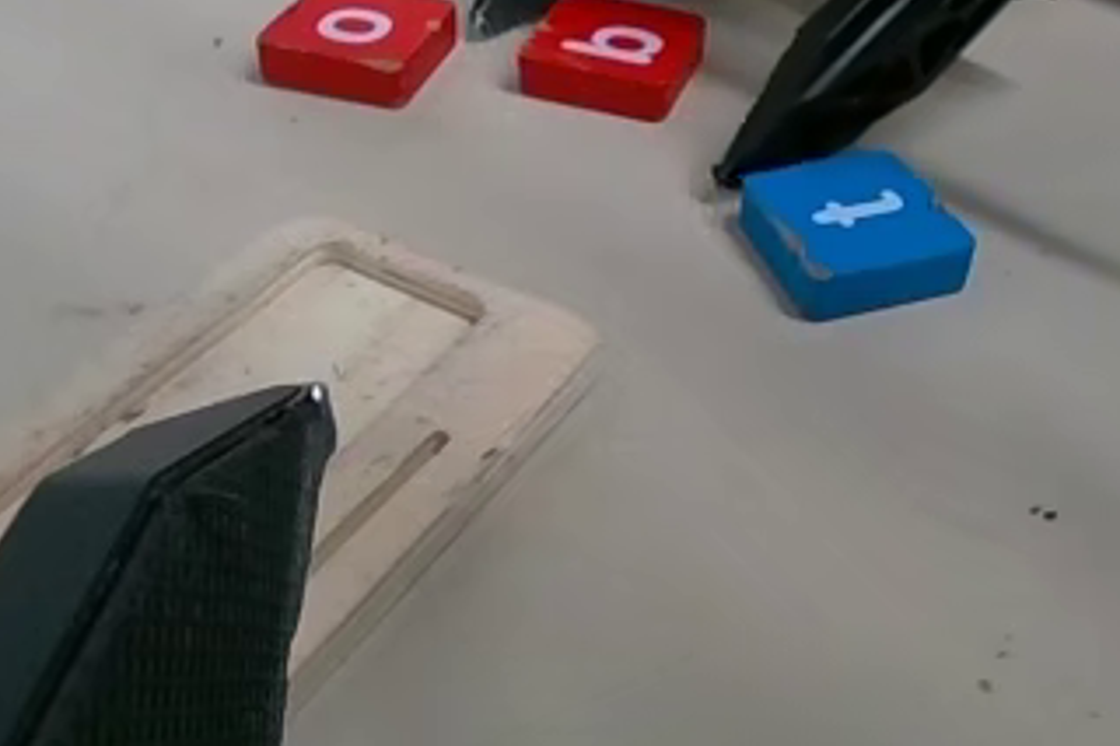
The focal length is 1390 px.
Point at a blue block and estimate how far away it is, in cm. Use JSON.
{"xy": [855, 239], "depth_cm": 22.5}
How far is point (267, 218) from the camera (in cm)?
23.2
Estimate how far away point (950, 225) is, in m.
0.229
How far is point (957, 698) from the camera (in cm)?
16.8
